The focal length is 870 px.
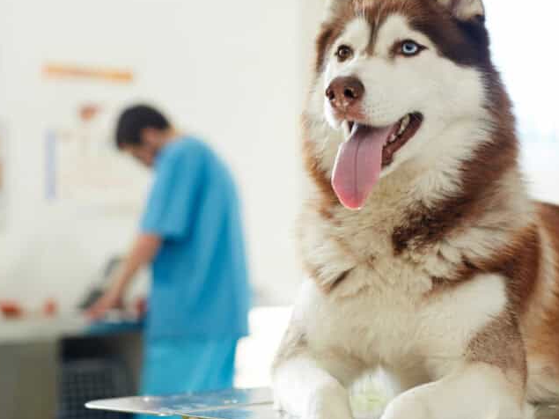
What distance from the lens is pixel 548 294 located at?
1.14 m

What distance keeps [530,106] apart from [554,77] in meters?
0.28

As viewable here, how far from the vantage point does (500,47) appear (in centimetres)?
404

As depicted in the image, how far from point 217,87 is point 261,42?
31 centimetres

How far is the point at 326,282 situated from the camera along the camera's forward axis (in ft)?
3.44

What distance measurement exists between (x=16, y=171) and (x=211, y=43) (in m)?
1.00

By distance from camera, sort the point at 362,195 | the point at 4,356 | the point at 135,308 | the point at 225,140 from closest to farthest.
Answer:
the point at 362,195 → the point at 4,356 → the point at 135,308 → the point at 225,140

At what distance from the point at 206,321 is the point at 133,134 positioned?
26.1 inches

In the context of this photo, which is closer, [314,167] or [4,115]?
[314,167]

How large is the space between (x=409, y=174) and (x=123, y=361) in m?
2.20

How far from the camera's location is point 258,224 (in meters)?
3.84

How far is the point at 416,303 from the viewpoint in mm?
988

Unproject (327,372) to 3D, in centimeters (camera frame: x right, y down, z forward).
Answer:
(6, 19, 102)

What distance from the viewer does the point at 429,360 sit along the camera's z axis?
3.31 feet

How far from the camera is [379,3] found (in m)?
1.10

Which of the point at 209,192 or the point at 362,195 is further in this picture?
the point at 209,192

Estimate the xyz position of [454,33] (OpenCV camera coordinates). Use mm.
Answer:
(219, -220, 1075)

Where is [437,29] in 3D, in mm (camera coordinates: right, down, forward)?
(195, -224, 1069)

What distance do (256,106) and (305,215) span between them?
2.77 m

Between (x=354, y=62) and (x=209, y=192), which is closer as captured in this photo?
(x=354, y=62)

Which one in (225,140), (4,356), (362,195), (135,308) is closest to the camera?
(362,195)

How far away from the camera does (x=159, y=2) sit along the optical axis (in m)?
3.71

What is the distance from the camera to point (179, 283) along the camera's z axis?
9.30 feet
